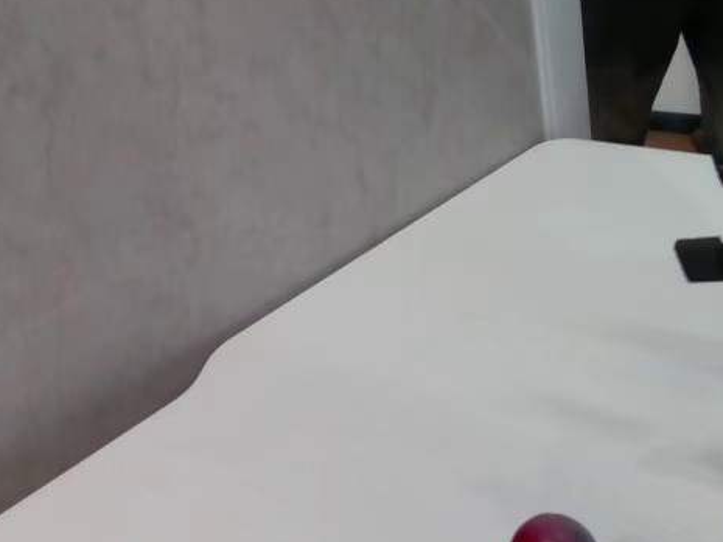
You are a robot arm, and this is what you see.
[request] Does the surface at (x=164, y=416) fall at a range of less than 72 cm from the camera? Return a boolean.
[reply] true
[request] Work out whether the surface at (x=316, y=272) or the surface at (x=2, y=357) is the more distant one.
[reply] the surface at (x=316, y=272)
[request] What distance separates the surface at (x=305, y=295) from the camera, in centimetres?
[reply] 65.2 cm
[request] I'd like the distance from the camera to the surface at (x=686, y=320). Use centimetres.
[reply] 56.6 cm
[request] I want to know how far the surface at (x=164, y=416) is from the surface at (x=305, y=295). Use centimetres.
[reply] 14.5 cm
[request] From the camera, how far is the surface at (x=363, y=73), in centimetres?
[reply] 66.4 cm
